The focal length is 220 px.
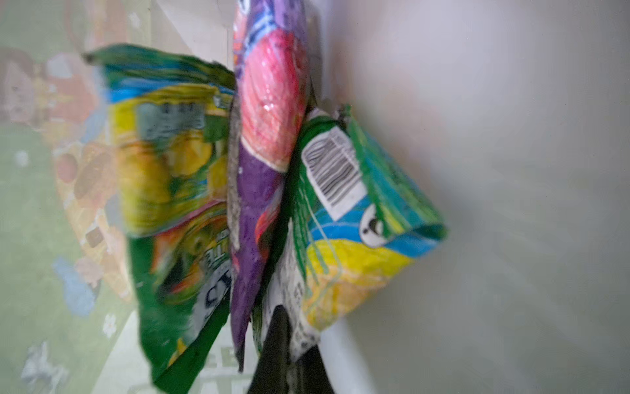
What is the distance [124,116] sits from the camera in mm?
71

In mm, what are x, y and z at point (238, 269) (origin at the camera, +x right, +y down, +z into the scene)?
(-28, 29, 97)

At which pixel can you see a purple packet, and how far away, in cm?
(263, 143), 7.6 cm

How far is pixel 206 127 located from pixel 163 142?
0.076 feet

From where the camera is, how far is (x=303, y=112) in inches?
3.10

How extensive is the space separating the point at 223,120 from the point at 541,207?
0.127 m

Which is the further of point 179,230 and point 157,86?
point 179,230

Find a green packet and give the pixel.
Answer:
[171,210]

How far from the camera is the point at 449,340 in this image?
9.3cm

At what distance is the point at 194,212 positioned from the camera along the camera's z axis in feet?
0.351

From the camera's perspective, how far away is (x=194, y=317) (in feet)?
0.385

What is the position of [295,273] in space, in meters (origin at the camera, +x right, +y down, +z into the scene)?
(-0.002, 0.024, 0.076)

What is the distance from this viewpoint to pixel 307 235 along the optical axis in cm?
6.9

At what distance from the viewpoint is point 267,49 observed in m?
0.068

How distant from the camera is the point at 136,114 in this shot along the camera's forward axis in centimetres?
7.2

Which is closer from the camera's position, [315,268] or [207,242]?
[315,268]

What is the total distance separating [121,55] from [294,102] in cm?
5.8

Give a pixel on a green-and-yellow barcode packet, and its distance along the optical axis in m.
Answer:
[351,210], 0.059 m

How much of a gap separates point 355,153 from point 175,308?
10.7 cm
